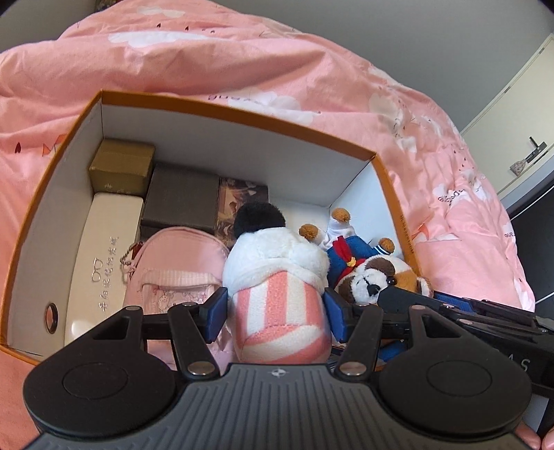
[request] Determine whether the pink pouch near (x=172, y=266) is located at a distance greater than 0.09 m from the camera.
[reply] Yep
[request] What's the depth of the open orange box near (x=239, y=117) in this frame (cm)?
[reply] ~21.5 cm
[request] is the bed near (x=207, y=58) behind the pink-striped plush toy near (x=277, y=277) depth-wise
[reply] Yep
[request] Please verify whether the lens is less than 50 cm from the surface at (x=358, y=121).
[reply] Yep
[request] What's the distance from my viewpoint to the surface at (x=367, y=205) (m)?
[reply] ~0.278 m
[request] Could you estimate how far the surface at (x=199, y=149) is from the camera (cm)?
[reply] ~24.1 cm
